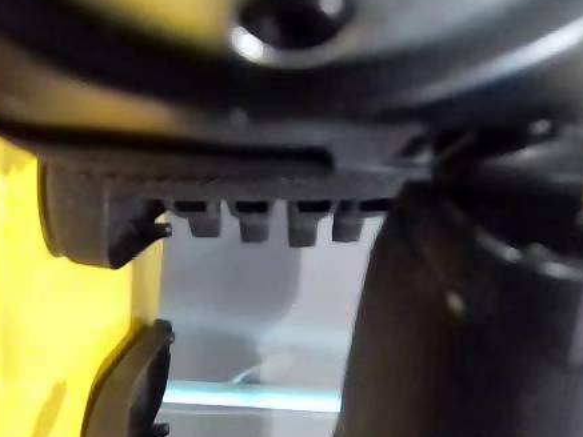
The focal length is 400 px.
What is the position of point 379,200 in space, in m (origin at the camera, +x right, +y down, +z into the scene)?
(0.016, -0.003, 0.076)

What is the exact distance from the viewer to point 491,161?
0.171 feet

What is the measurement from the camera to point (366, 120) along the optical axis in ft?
0.182

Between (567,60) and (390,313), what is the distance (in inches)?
1.49

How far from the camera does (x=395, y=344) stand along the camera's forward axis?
0.059 metres

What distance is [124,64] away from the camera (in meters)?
0.050

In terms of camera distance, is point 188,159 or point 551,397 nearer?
point 551,397

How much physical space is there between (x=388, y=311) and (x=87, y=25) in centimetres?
5.4

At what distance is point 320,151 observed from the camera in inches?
2.46

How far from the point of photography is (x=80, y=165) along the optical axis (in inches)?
2.61

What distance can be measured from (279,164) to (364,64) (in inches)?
0.84

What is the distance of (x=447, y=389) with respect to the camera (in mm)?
50

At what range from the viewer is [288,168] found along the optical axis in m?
0.068

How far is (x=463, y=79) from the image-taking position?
49 mm

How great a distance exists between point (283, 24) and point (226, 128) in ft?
0.054

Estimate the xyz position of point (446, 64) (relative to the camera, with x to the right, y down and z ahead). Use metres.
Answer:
(0.018, -0.018, 0.050)

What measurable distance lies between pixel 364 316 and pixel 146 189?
46 millimetres

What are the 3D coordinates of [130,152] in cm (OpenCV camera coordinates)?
(-2.5, -1.0, 6.3)
